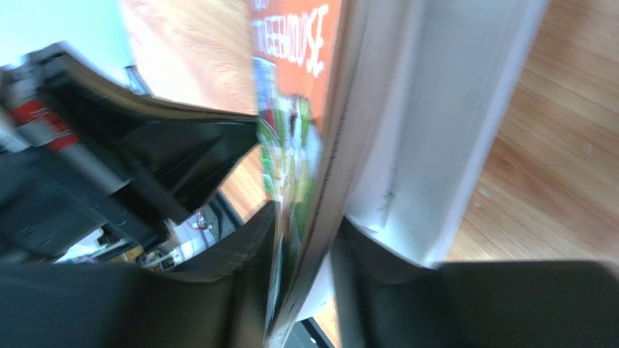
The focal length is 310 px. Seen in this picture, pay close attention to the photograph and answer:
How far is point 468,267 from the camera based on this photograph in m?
0.034

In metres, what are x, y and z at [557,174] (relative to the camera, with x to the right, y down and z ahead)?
(0.083, 0.000, 0.101)

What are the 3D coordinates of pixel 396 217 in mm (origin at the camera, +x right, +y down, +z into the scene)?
(49, 24, 169)

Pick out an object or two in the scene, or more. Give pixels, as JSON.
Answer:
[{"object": "orange-green book", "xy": [290, 108]}]

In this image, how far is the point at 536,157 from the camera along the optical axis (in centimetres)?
10.4

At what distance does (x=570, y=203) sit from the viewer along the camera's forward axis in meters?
0.101

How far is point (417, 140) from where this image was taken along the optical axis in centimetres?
14.2

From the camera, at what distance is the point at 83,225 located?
0.487 feet

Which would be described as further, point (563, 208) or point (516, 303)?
point (563, 208)

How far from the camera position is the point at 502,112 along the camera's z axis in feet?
0.353

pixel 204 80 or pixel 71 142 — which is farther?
pixel 204 80

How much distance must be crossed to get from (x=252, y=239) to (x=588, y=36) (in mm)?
110

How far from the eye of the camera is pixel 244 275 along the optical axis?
2.65 inches

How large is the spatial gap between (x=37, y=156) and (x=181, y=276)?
11.2 centimetres

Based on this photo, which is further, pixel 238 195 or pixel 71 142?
pixel 238 195

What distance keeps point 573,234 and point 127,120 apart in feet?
0.604

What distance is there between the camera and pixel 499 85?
4.16 inches

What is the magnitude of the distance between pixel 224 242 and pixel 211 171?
0.110 meters
